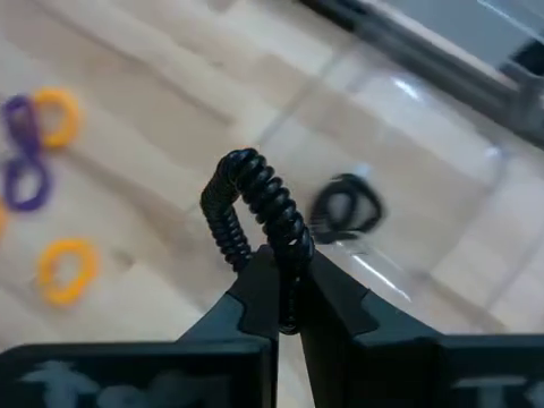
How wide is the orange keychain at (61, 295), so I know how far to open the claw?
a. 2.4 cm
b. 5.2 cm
b
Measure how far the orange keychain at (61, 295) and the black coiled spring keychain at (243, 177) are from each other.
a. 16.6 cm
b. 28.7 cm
b
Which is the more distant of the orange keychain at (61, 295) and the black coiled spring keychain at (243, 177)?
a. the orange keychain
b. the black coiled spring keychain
a
